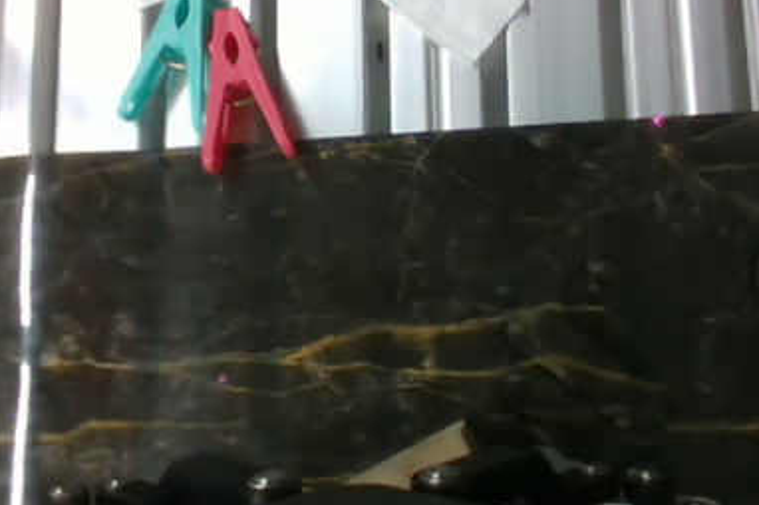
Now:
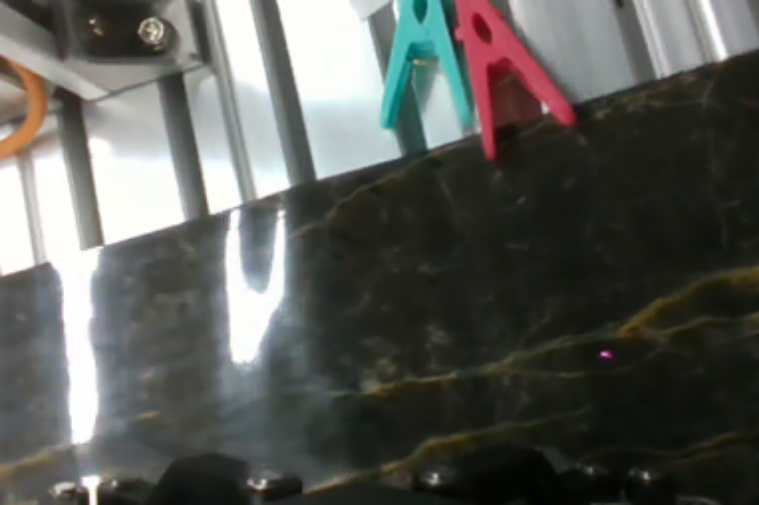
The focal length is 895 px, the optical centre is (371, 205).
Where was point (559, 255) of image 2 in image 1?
[253, 276]
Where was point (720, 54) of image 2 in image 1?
[445, 125]
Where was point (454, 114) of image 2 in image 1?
[191, 121]
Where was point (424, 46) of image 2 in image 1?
[177, 51]
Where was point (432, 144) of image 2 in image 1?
[169, 144]
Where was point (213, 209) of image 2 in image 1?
out of view
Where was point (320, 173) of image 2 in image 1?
[59, 147]
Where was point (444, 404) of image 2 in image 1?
[112, 391]
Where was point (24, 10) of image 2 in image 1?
out of view
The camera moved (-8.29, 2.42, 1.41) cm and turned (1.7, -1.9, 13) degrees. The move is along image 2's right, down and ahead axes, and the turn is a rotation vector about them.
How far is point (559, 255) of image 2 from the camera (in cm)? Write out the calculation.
Match in image 1: (253, 276)
Lens distortion: small
Corrected for the turn = (253, 276) rotated by (-1.7, 1.9, -13) degrees = (304, 324)
Shift in x = 304 − 559 = -255 px
Pixels from centre = 304 − 371 = -67 px
Depth = (focal length × move right − pixels from centre × move ahead) ÷ shift = (895 × (-8.29) − (-67) × 1.41) ÷ (-255) = (-7419.55 − (-94.47)) ÷ (-255) = -7325.08 ÷ (-255) = 28.7 cm
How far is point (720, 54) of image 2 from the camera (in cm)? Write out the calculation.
Match in image 1: (445, 125)
Lens distortion: small
Corrected for the turn = (445, 125) rotated by (-1.7, 1.9, -13) degrees = (458, 133)
Shift in x = 458 − 720 = -262 px
Pixels from centre = 458 − 371 = 87 px
Depth = (focal length × move right − pixels from centre × move ahead) ÷ shift = (895 × (-8.29) − 87 × 1.41) ÷ (-262) = (-7419.55 − 122.67) ÷ (-262) = -7542.22 ÷ (-262) = 28.8 cm
